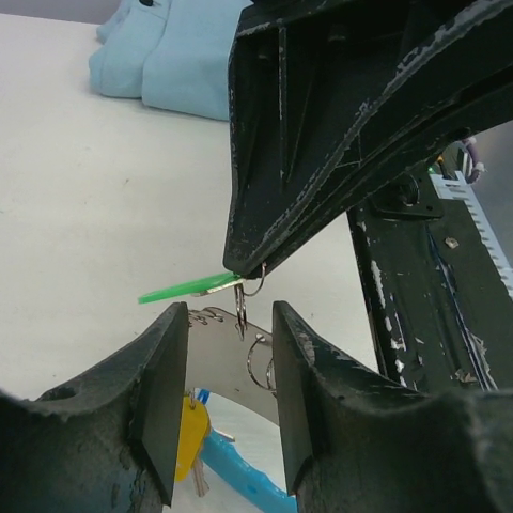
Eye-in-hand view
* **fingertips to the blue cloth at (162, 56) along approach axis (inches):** 14.6
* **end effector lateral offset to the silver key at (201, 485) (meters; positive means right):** -0.016
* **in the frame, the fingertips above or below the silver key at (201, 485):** above
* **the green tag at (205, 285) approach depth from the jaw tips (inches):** 0.5
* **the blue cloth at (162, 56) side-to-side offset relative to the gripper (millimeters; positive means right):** -72
